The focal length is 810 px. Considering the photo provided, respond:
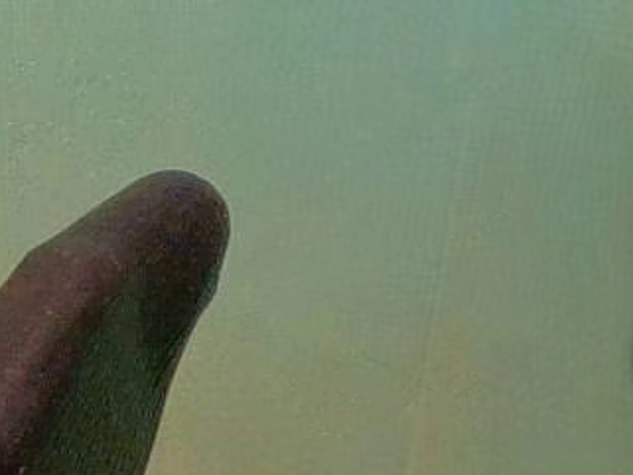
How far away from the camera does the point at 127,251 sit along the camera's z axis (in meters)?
0.081

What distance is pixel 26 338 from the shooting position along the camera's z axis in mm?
69

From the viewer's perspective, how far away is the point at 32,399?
65 mm

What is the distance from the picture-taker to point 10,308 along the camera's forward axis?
72mm

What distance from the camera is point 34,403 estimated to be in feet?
0.213

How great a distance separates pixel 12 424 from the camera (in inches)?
2.49

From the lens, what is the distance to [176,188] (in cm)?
9.7

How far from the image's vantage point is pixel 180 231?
92 millimetres

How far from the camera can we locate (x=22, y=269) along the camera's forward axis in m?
0.078
